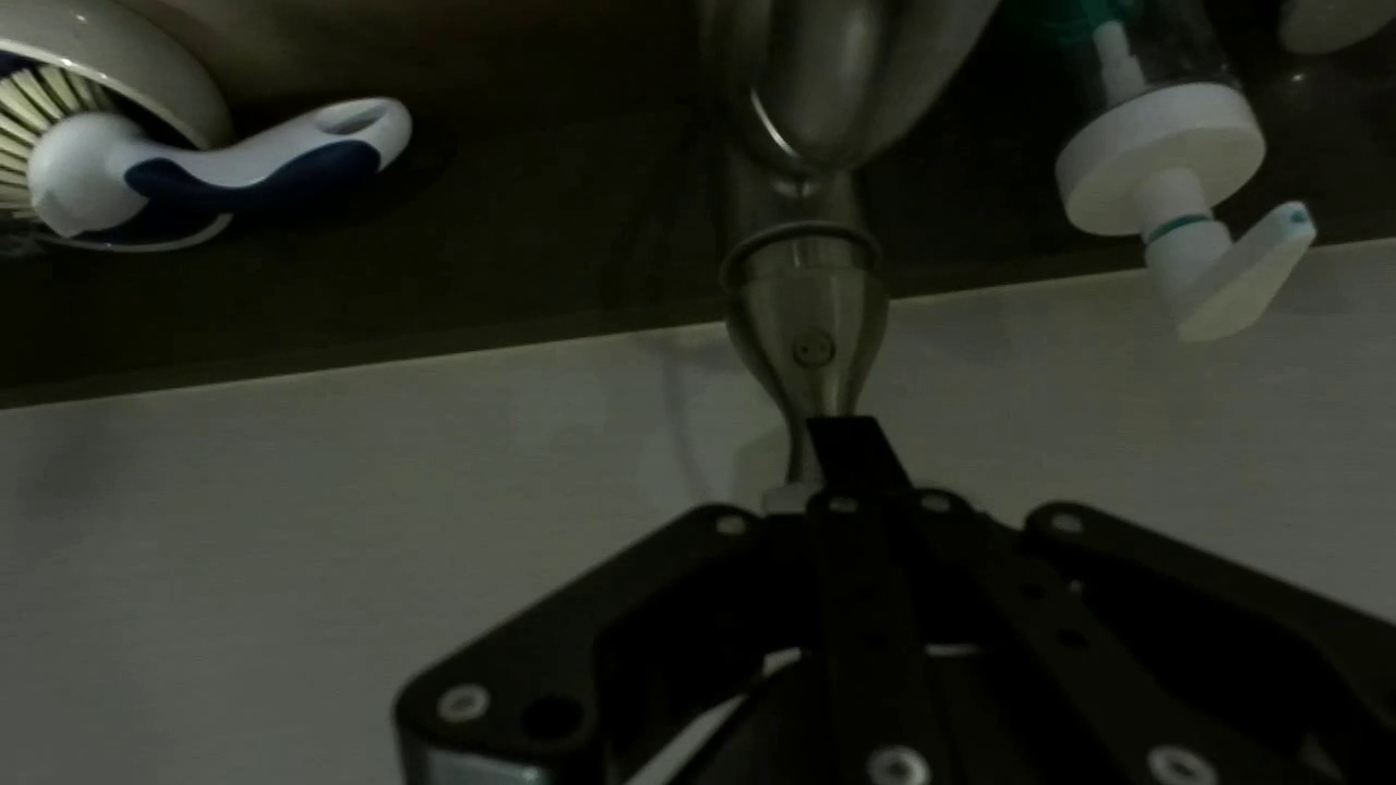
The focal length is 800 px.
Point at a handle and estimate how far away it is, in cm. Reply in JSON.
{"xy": [308, 159], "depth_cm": 31.3}
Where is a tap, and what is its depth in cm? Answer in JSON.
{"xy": [826, 69], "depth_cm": 12.0}
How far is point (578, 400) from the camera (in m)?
0.357
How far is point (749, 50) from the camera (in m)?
0.223
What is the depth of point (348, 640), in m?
0.347
